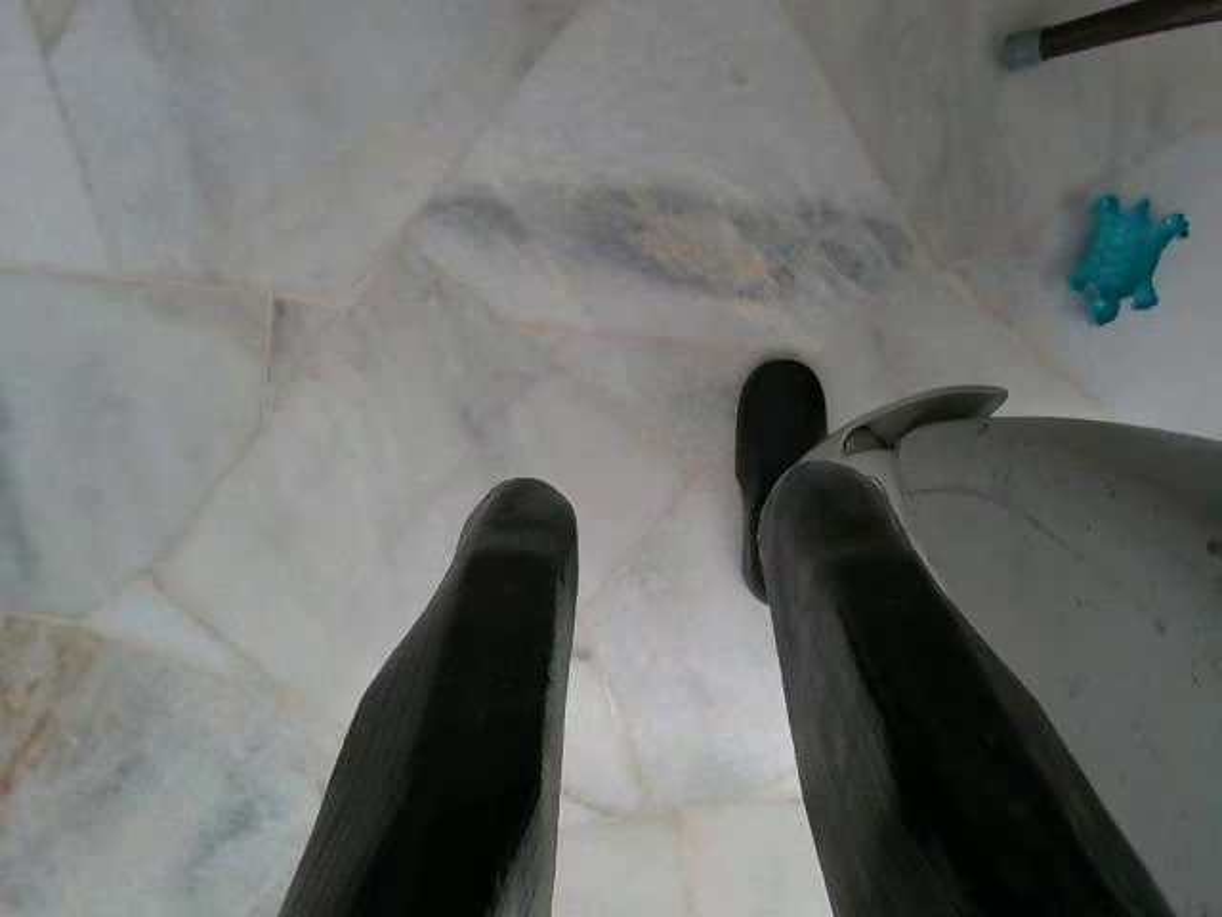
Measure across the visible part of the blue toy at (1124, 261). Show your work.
Actual size ≈ 9.6 cm
Endpoints: (1098, 323), (1149, 203)
Size in pixels = √((1149 - 1098)² + (323 - 203)²) = 130 px
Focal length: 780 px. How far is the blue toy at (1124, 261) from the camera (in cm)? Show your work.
Distance from the camera = focal length · actual size / size in pixels = 780 · 9.6 / 130 = 57.6 cm
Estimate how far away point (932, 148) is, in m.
0.60
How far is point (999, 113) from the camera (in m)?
0.59
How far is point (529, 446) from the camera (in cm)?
64.6
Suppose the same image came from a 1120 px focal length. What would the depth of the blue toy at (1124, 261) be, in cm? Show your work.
Distance from the camera = focal length · actual size / size in pixels = 1120 · 9.6 / 130 = 82.7 cm
